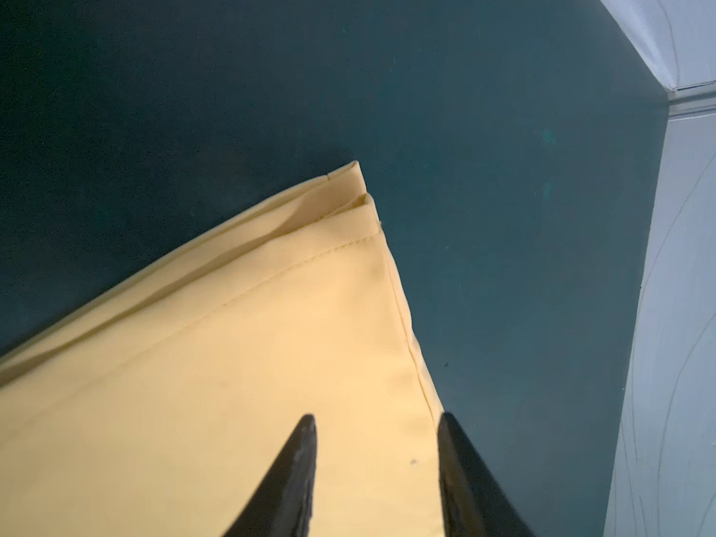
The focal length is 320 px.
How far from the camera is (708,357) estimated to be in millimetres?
386

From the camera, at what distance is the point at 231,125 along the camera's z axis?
4.94 inches

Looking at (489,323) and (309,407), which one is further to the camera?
(489,323)

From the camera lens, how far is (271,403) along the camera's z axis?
0.491 feet

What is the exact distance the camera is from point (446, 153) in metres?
0.185

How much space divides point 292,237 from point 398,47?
105 mm

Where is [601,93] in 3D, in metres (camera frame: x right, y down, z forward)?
(0.221, -0.149, 0.273)

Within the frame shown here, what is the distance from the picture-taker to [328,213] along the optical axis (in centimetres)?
15.1

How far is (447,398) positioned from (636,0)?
38.1 centimetres

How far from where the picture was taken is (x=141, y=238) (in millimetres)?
117

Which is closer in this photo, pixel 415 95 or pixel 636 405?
pixel 415 95

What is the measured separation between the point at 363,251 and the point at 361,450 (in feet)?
0.337

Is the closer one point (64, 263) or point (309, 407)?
point (64, 263)

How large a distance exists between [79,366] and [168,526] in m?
0.070

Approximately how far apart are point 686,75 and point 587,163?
25.6 cm

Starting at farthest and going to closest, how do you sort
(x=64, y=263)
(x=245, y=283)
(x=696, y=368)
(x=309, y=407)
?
(x=696, y=368)
(x=309, y=407)
(x=245, y=283)
(x=64, y=263)

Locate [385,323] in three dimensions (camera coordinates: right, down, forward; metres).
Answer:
(0.016, 0.028, 0.178)

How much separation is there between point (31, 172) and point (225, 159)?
0.054m

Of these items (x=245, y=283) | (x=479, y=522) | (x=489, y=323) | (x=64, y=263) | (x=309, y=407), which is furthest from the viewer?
(x=489, y=323)

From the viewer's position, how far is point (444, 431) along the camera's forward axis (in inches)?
3.60

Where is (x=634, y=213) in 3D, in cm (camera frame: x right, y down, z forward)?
(32.1, -5.9, 35.1)

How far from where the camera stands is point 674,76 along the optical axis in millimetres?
368

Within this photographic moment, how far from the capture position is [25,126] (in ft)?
0.323
